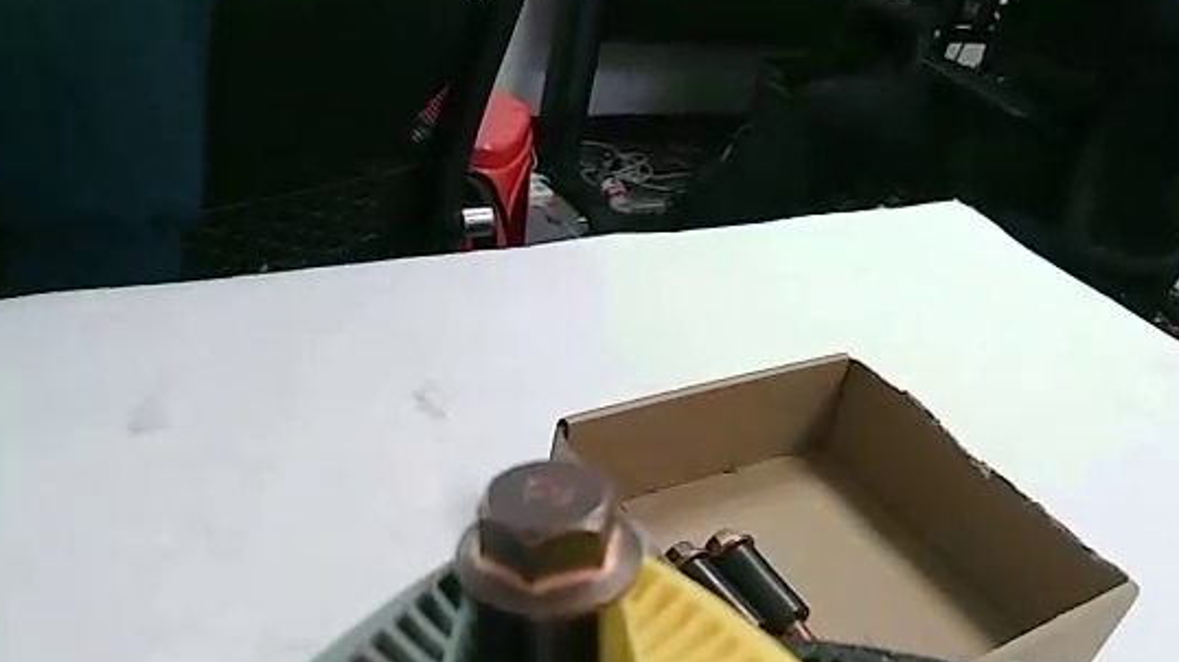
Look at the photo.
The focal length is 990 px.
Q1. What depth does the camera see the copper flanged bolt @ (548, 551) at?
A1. 11.2 centimeters

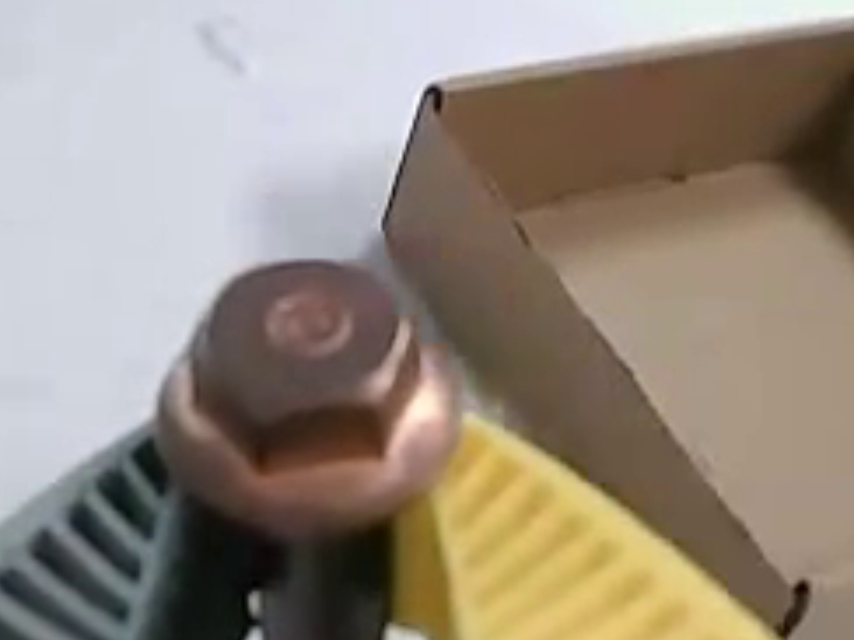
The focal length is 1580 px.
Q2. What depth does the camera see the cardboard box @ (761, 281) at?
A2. 41.0 centimeters

